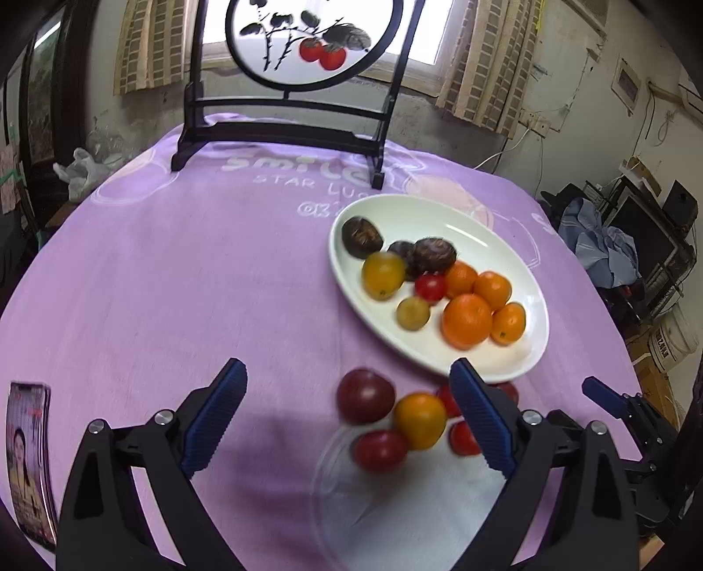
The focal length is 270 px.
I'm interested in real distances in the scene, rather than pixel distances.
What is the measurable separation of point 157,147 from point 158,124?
2.540 ft

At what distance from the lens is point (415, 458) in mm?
160

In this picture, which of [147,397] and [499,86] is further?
[499,86]

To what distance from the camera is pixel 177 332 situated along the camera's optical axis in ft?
0.60

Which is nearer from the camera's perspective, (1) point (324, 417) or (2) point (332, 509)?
(2) point (332, 509)

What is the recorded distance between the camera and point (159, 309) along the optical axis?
0.628 ft

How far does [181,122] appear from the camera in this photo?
82.5cm

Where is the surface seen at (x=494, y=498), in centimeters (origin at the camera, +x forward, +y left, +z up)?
(13.8, -11.4, -16.2)

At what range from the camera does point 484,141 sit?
0.93 m

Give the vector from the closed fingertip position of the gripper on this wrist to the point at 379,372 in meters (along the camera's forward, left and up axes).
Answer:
(0.071, -0.025, -0.029)

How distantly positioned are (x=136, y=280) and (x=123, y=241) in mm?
71

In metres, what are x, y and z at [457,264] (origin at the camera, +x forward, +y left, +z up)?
(0.246, -0.106, 0.025)

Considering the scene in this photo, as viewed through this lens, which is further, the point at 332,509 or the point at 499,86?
the point at 499,86

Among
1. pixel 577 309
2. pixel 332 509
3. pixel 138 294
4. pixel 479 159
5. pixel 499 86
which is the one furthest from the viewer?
pixel 479 159

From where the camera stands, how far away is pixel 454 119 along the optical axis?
34.85 inches

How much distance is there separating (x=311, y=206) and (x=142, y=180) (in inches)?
11.05

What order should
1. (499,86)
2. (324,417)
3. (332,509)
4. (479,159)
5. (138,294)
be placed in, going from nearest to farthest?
(332,509)
(324,417)
(138,294)
(499,86)
(479,159)

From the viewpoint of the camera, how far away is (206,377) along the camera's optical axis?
0.554 ft

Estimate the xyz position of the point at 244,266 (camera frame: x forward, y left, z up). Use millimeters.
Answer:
(244, 98, 22)

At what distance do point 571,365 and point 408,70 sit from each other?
1.06 m

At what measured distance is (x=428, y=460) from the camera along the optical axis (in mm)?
160

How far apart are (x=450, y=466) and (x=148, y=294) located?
0.29 meters

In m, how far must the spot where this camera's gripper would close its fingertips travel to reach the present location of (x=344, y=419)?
0.07

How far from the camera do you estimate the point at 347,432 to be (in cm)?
16.6

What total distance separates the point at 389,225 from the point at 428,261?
0.317 ft

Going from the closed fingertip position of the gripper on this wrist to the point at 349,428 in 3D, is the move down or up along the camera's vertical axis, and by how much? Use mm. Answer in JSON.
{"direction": "down", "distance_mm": 61}

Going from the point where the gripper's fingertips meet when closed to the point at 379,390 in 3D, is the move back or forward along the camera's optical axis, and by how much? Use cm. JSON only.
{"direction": "forward", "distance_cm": 2.8}
